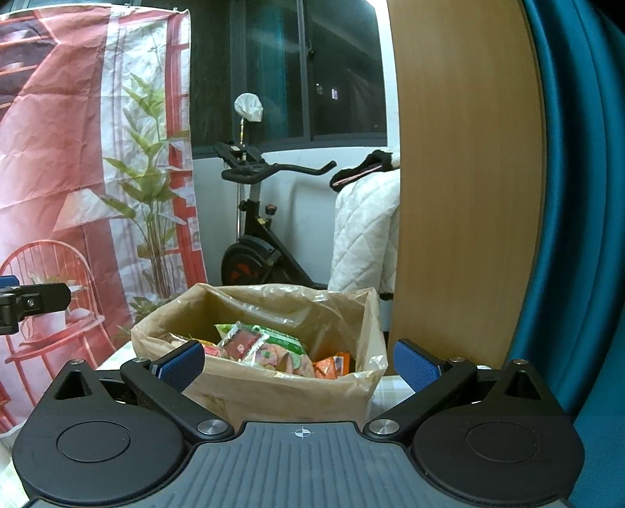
Q: I'd like the distance from the camera to the brown plastic bag located at (281,387). Use mm. Roughly is fine.
A: 262
Q: Distance, the point at (228,196) to the brown plastic bag located at (281,387), in mm? Roughly is fine.
A: 1576
Q: Please identify which of the point at (480,308) and the point at (305,178) is nearest the camera.
A: point at (480,308)
Q: Of the point at (118,242) and the point at (228,196), which lies nearer to the camera?
A: point at (118,242)
Q: Let me know how far beyond the point at (388,306) the point at (309,123) sits along the viewing direction. Use mm. Roughly is fine.
A: 536
Q: How far is the point at (243,177) from me, looking through this camera, in mm? Roughly is fine.
A: 1023
Q: Could you work out the distance between the point at (388,306) and the point at (243,177), in mm? Roughly is fine.
A: 682
